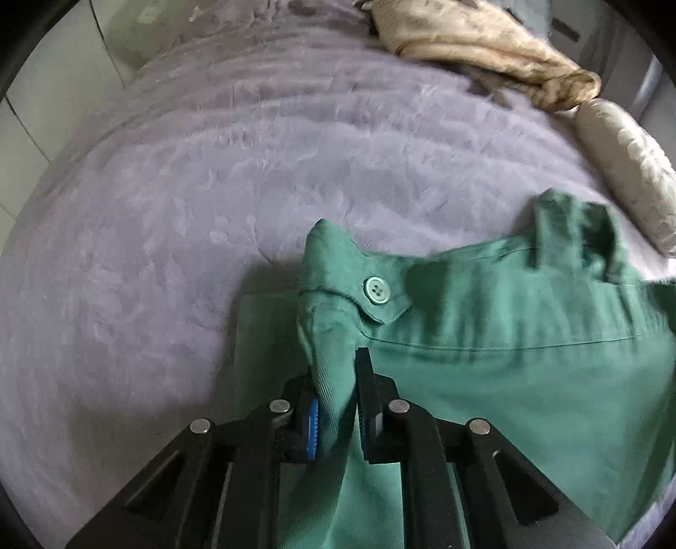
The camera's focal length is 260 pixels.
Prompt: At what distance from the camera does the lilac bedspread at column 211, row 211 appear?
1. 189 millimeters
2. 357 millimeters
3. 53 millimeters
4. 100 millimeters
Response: 1.

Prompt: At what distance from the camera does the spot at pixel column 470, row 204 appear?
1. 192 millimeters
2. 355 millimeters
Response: 1.

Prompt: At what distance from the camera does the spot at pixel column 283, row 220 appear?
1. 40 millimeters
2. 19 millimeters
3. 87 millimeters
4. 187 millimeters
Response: 4.

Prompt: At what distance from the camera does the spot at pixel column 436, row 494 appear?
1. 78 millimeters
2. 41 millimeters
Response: 2.

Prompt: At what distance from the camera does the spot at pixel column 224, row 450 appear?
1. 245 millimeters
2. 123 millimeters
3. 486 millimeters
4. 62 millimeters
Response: 4.

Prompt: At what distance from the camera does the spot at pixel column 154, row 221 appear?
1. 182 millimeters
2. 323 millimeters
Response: 1.

